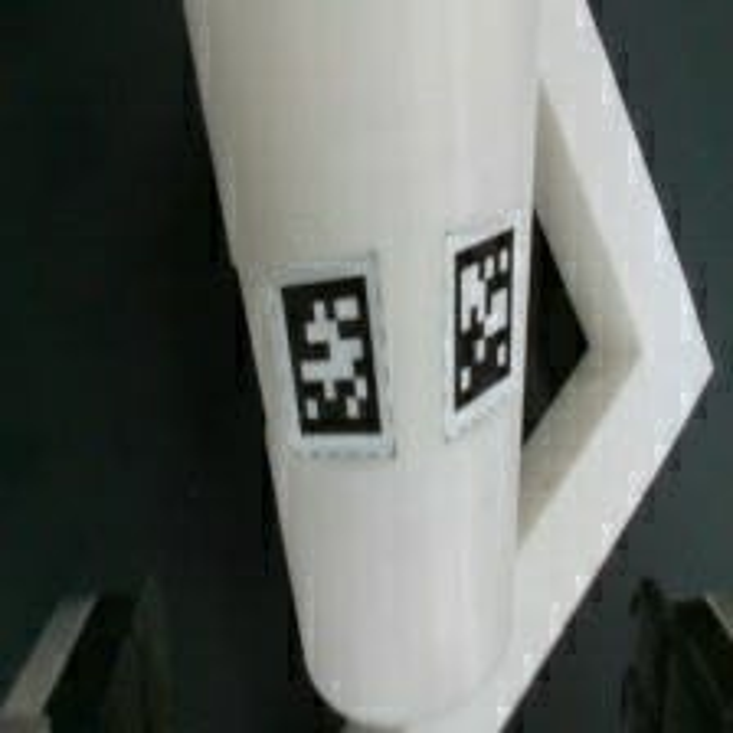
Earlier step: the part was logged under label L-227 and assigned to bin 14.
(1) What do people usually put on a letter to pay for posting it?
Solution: A postage stamp
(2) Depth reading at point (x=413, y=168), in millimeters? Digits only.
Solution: 99
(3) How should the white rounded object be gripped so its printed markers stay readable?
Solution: Grip it away from the stuck-on markers so they aren't covered or scuffed.
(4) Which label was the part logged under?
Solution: L-227
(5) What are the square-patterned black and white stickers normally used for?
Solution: They are normally used to let a camera identify an object and track its position.
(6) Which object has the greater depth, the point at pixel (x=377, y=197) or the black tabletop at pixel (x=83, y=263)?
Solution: black tabletop
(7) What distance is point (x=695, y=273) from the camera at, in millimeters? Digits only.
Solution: 201
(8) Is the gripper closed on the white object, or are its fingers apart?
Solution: The fingers are apart, with one at each lower corner of the view.
